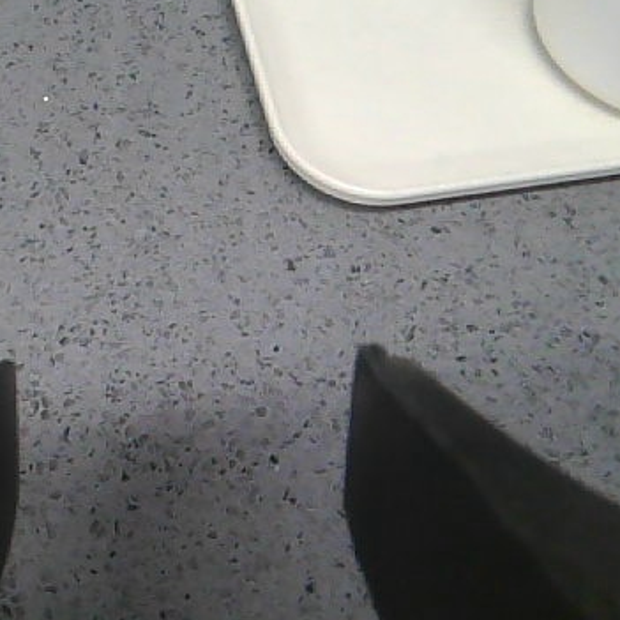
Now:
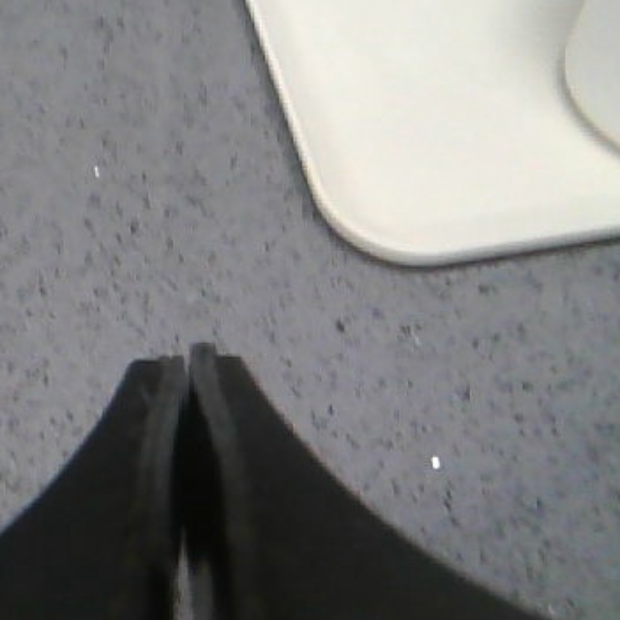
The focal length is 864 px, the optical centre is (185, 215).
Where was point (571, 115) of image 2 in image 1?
[534, 53]
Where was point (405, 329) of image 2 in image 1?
[355, 269]
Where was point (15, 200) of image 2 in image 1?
out of view
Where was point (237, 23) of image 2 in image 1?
out of view
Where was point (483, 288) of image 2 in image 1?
[436, 230]
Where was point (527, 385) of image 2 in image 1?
[471, 327]
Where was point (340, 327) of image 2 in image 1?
[290, 266]
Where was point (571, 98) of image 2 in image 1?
[535, 34]
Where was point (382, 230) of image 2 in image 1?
[337, 168]
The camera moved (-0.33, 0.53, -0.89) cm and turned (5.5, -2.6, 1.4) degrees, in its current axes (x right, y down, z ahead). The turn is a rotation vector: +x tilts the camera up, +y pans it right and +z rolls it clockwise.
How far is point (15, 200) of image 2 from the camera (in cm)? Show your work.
In image 1: out of view, so can't triangulate
Depth by eye ~ 29.8 cm
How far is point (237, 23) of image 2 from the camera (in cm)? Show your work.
In image 1: out of view, so can't triangulate
Depth by eye ~ 35.5 cm
